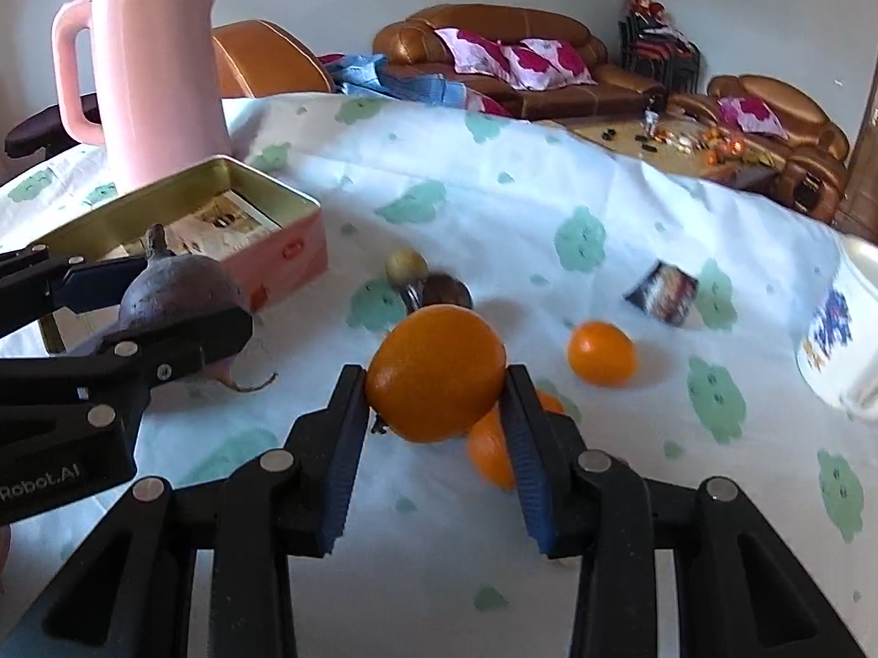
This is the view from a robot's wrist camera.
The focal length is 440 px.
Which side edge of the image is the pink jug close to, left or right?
left
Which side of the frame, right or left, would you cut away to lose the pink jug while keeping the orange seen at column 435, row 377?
left
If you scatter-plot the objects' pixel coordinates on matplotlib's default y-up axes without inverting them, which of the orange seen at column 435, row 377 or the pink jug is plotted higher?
the orange
